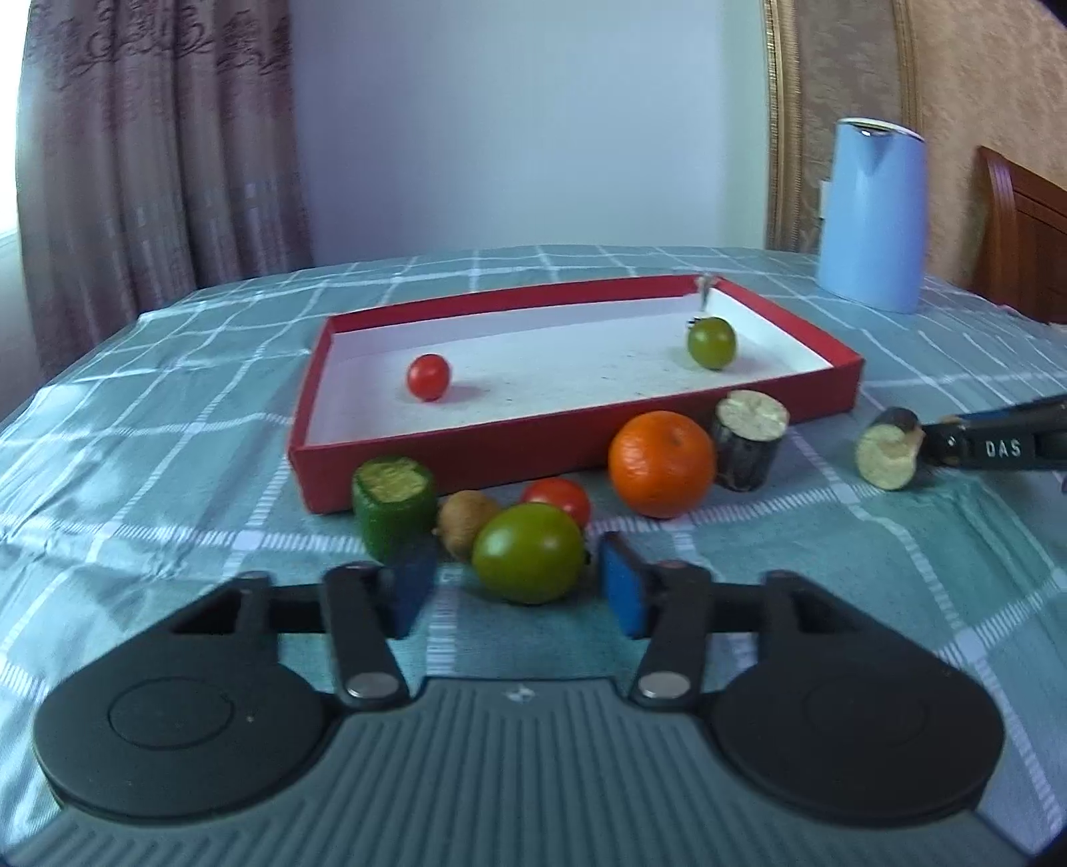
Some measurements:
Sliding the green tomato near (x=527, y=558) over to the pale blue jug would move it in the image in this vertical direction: up.
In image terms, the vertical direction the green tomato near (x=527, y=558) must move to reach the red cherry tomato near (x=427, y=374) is up.
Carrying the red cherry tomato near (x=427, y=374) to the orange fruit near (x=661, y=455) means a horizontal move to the right in the frame.
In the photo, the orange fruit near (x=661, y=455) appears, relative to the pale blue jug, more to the left.
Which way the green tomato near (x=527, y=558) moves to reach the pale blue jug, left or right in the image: right.
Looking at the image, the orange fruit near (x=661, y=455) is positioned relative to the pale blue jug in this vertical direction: down.
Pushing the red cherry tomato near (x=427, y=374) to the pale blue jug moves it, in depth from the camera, farther
